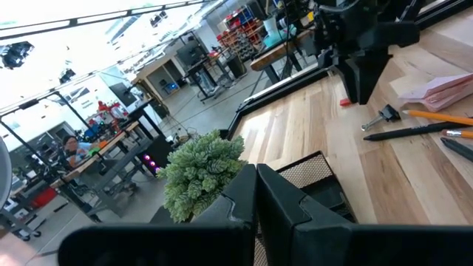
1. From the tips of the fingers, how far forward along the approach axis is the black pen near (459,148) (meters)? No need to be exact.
0.15 m
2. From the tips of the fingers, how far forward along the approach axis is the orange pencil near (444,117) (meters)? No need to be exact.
0.20 m
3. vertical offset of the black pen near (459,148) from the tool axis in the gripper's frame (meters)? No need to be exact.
0.05 m down
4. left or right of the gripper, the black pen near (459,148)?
right
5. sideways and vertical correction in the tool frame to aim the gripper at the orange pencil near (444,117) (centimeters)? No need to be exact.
25 cm right, 3 cm down
